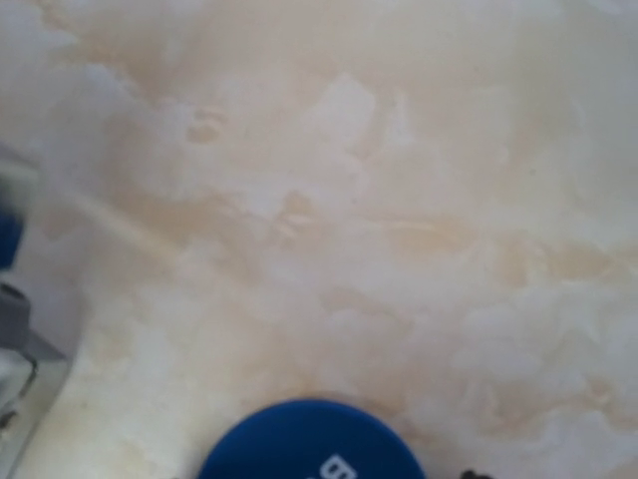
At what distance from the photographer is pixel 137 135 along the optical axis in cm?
11.1

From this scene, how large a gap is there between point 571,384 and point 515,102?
6.3 cm

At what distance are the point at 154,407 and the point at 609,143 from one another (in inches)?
4.60

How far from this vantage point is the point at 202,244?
4.16 inches

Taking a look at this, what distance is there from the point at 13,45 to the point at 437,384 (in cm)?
13.2

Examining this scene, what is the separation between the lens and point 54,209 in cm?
10.8

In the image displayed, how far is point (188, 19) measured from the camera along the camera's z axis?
4.56 inches

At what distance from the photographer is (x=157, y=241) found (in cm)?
10.6

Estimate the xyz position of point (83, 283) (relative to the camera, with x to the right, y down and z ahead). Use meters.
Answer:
(-0.050, 0.010, 0.105)

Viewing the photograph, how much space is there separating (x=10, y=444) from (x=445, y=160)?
109 mm

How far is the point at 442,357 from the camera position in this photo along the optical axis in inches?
3.94

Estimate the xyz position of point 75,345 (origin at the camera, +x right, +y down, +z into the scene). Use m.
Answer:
(-0.052, 0.023, 0.103)

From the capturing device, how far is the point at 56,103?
0.11m

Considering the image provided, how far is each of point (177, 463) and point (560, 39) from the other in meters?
0.13

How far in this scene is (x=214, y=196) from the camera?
0.11 meters

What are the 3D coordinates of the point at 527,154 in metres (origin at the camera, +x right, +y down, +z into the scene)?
(0.047, -0.019, 0.107)

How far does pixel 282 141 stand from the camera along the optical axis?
0.358ft

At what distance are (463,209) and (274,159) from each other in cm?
4.2
